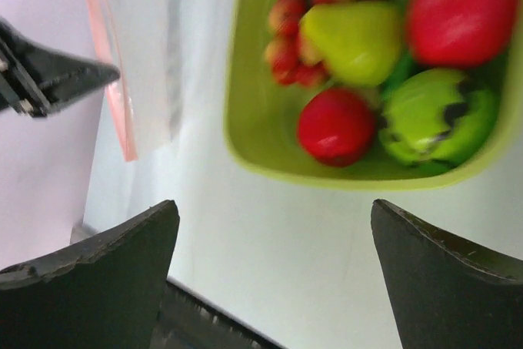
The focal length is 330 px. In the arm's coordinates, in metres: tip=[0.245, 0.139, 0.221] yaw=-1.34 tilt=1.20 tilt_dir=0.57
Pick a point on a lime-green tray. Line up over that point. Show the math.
Lime-green tray: pixel (264, 105)
Going straight down, the gripper lands at: (420, 219)
Error right in the picture: about -0.165 m
Error up in the picture: about 0.141 m
Picture right, in the arm's axes = (cos(yaw), sin(yaw)) = (cos(-1.34), sin(-1.34)) = (0.229, -0.973)
Picture up, in the arm's axes = (-sin(yaw), cos(yaw)) = (0.973, 0.229)
Move = error right * picture right + error up * picture up = -0.165 * (0.229, -0.973) + 0.141 * (0.973, 0.229) = (0.099, 0.193) m
Target = tip + move = (0.245, 0.139) + (0.099, 0.193) = (0.344, 0.332) m
Distance to move = sqrt(0.099^2 + 0.193^2) = 0.217 m
Already lined up (within 0.02 m)? 0.217 >= 0.02, so no
